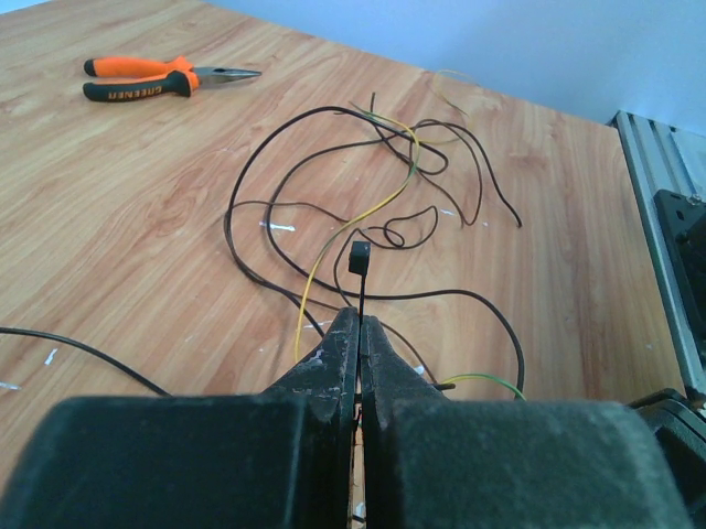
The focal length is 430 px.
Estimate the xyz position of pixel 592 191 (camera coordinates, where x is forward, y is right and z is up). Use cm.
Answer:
(43.0, 23.5, 7.8)

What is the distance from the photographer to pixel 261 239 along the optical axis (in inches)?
11.89

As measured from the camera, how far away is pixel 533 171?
436 mm

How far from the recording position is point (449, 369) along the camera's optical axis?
0.256m

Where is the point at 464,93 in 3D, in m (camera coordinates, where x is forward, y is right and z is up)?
(0.540, 0.132, 0.221)

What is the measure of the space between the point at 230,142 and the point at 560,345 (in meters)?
0.309

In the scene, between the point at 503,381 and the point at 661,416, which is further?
the point at 503,381

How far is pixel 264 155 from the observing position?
0.371 meters

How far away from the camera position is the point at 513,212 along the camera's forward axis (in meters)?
0.369

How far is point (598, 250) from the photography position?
363mm

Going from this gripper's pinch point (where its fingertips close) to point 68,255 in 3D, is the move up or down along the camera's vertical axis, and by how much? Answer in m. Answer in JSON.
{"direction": "up", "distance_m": 0.027}

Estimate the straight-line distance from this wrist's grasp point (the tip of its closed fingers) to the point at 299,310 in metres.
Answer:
0.122

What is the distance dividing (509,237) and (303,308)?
18.6 cm

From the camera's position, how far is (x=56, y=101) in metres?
0.372

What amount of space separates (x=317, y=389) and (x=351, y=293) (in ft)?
0.652

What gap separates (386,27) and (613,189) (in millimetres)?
383

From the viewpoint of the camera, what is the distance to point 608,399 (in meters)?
0.261

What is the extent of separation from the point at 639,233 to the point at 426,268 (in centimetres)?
22.7

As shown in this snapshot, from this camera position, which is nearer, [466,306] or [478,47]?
[466,306]

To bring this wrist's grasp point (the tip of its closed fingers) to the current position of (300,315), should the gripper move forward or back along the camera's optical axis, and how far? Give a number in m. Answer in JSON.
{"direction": "forward", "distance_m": 0.112}

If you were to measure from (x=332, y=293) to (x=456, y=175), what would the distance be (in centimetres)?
19.4

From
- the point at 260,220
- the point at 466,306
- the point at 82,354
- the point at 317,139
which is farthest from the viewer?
the point at 317,139

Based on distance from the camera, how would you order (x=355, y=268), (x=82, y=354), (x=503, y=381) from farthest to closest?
(x=503, y=381)
(x=82, y=354)
(x=355, y=268)

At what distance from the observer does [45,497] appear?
0.030 m

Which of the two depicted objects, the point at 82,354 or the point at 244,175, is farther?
the point at 244,175

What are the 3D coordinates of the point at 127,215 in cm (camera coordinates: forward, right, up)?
(29.5, -16.0, 3.7)

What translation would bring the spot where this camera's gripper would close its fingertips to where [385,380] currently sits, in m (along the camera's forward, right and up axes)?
(-0.062, 0.006, -0.004)
